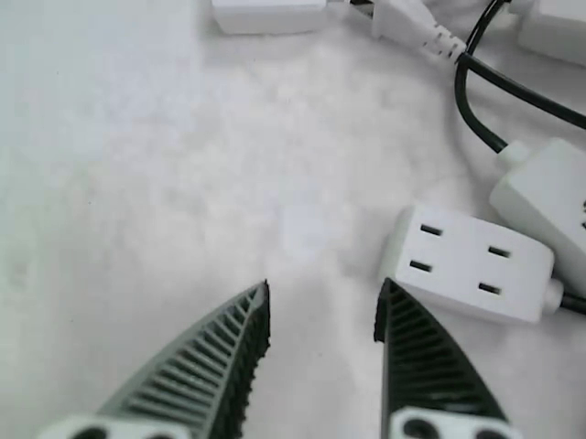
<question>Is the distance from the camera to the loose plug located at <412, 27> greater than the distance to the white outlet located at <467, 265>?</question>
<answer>Yes.</answer>
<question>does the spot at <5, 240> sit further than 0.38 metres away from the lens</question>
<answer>No.</answer>
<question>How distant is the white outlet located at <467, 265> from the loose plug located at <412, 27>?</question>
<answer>Approx. 0.096 metres.</answer>
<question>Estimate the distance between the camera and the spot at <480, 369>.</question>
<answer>Approx. 0.141 metres.</answer>
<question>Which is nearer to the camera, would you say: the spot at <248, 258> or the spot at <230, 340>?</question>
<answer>The spot at <230, 340>.</answer>
